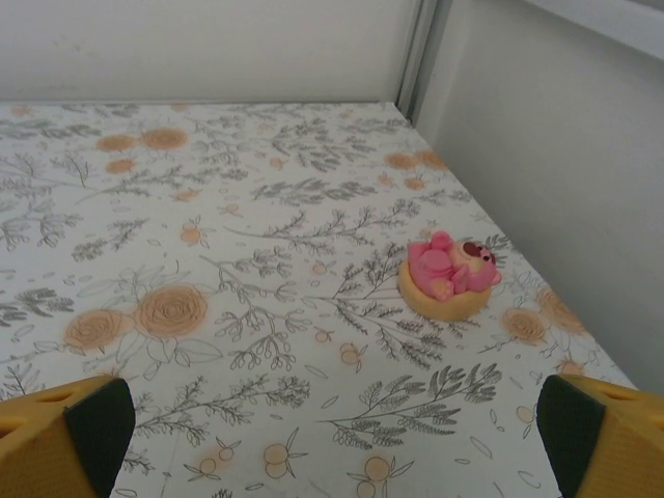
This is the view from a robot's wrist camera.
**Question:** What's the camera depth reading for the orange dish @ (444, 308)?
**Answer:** Estimated at 255 millimetres.

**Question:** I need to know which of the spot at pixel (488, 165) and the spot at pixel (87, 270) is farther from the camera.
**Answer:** My answer is the spot at pixel (488, 165).

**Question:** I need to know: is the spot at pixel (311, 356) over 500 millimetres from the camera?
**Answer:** No

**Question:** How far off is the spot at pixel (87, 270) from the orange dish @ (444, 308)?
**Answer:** roughly 225 millimetres

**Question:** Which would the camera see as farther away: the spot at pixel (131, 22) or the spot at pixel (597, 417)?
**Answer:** The spot at pixel (131, 22) is the more distant one.

